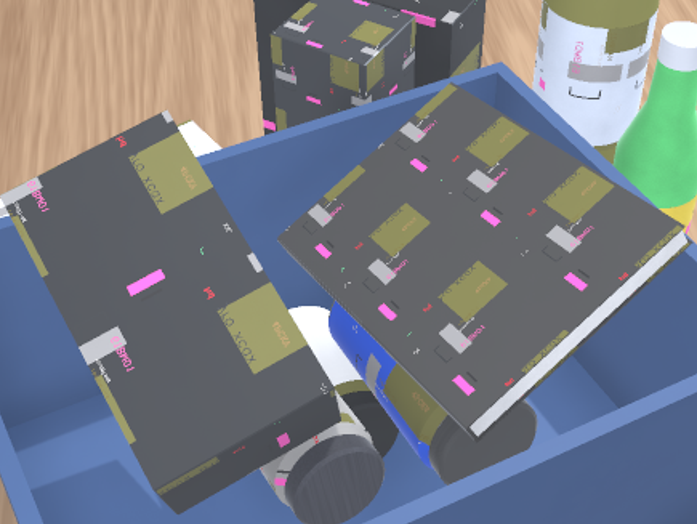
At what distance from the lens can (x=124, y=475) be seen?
0.776 metres

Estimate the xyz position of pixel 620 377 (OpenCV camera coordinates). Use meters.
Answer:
(0.183, 0.078, 0.793)

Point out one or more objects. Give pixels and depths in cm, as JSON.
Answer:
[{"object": "book", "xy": [479, 253], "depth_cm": 66.2}, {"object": "box", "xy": [172, 313], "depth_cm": 59.6}]

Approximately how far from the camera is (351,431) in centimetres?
63.8

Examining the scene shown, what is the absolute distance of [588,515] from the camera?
2.076ft

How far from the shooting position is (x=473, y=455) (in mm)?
651

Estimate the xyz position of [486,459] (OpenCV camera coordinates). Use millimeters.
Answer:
(77, 110, 658)

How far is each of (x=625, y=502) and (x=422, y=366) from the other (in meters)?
0.137

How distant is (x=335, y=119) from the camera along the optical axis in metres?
0.775

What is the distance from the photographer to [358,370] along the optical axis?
71.5 cm

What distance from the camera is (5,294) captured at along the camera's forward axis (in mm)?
733

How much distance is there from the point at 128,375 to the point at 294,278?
273 mm

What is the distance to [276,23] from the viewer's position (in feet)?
2.926

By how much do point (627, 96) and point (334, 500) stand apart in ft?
1.478
